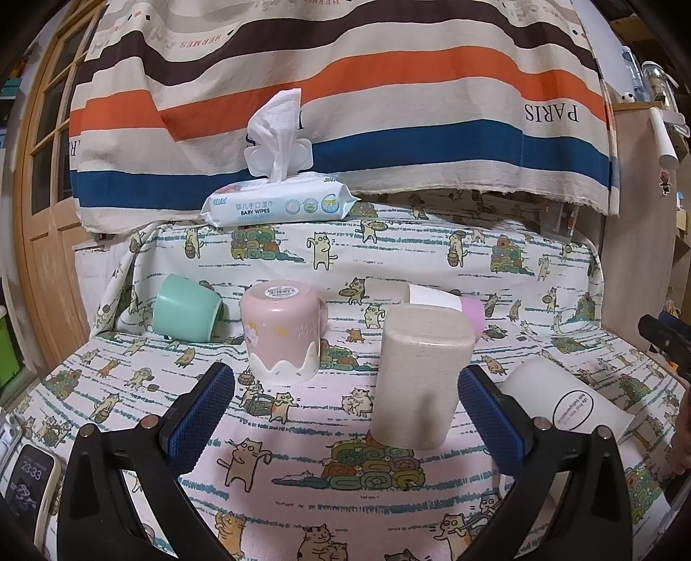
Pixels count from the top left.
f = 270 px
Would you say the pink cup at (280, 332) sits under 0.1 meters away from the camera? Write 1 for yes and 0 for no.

0

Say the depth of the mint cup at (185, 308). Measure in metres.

0.319

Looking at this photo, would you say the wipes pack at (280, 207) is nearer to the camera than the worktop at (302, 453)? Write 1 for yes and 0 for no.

0

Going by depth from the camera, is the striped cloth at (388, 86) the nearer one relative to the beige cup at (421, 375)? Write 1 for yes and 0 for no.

0

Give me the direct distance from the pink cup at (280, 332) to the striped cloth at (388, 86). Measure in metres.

0.392

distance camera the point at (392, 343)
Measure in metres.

0.165

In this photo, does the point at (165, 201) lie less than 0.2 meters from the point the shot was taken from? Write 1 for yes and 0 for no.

0

